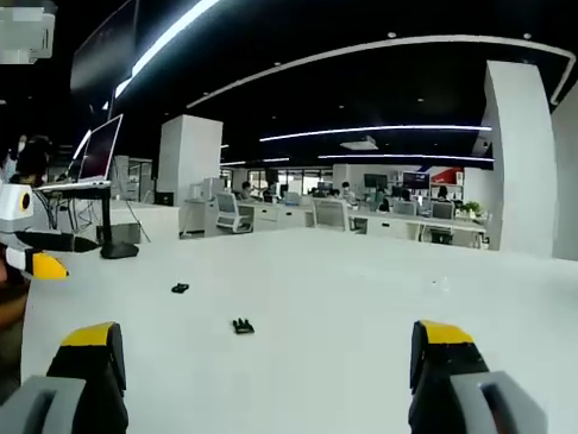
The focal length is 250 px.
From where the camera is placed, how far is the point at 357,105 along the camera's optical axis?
13.938ft

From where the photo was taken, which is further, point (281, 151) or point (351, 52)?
point (281, 151)

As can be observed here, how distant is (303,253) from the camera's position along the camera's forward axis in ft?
2.257

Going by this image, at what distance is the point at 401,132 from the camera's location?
4713 mm

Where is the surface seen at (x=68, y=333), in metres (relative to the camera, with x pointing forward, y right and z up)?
(0.172, -0.240, -0.130)

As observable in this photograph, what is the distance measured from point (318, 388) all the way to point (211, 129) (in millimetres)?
5531

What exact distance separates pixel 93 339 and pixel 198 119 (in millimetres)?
5515

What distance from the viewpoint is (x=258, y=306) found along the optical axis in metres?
0.335

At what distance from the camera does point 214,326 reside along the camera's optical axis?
266 mm

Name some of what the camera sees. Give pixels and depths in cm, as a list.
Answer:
- stand [107,220]: 84.6 cm

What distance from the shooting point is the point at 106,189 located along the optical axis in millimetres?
710

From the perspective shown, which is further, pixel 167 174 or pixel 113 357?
pixel 167 174

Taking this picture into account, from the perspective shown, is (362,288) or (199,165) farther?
(199,165)

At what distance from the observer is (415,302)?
1.156 feet

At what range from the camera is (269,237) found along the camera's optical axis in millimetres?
933

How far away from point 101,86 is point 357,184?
510.1 centimetres

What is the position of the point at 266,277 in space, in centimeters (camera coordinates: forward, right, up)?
(46.7, -4.1, -11.6)

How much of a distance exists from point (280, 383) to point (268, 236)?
78.3cm
